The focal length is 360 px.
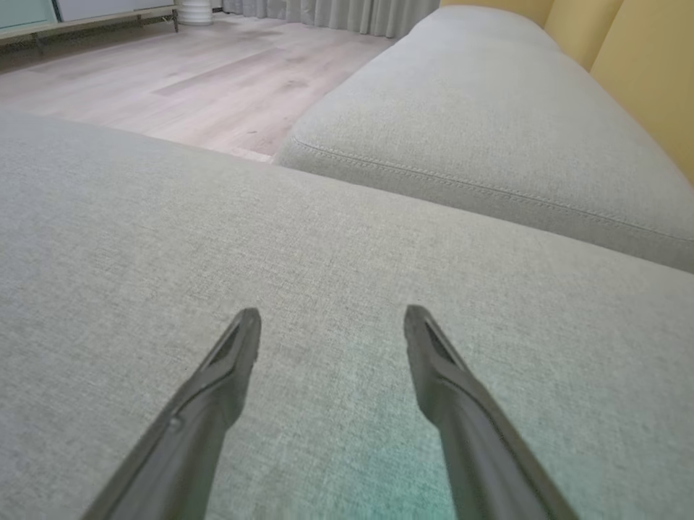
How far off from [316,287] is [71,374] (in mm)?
107

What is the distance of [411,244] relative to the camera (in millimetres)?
221

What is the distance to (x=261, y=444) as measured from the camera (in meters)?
0.113

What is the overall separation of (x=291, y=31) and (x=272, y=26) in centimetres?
24.2

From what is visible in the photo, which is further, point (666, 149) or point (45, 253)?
point (666, 149)

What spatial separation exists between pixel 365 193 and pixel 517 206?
0.206m

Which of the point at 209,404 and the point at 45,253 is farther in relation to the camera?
the point at 45,253

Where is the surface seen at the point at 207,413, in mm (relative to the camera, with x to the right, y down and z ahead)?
(-29, 32, 70)

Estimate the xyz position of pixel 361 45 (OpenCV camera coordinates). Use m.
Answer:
(0.100, -1.590, 2.755)

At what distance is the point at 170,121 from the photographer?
128.9cm

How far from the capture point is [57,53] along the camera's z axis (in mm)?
1854

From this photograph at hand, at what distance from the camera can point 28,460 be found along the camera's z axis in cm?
9.8

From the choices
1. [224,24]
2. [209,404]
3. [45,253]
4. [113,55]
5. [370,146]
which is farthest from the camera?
[224,24]

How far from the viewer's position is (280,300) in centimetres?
16.5

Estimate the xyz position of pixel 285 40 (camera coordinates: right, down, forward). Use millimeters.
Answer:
(-437, -1559, 2606)

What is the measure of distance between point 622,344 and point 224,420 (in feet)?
0.632

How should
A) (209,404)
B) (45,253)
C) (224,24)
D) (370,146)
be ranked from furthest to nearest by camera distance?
(224,24)
(370,146)
(45,253)
(209,404)

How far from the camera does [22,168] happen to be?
0.775 feet

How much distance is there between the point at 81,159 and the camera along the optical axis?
26.0 cm

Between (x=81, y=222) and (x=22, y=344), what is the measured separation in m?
0.087

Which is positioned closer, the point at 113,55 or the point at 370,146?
the point at 370,146

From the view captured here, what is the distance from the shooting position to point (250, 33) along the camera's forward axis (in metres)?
2.681

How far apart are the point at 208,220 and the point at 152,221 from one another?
3.1 centimetres
